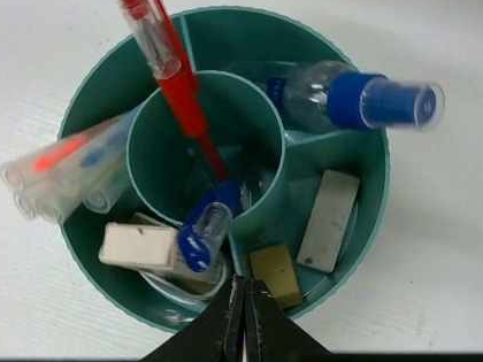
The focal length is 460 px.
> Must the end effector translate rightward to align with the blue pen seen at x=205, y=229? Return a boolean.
false
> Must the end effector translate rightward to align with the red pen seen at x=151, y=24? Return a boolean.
false
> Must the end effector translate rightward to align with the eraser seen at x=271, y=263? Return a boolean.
true
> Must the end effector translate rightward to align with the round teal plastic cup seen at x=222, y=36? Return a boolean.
false
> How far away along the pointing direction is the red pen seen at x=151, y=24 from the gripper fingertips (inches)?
2.4 in
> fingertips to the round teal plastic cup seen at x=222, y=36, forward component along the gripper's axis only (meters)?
0.137 m
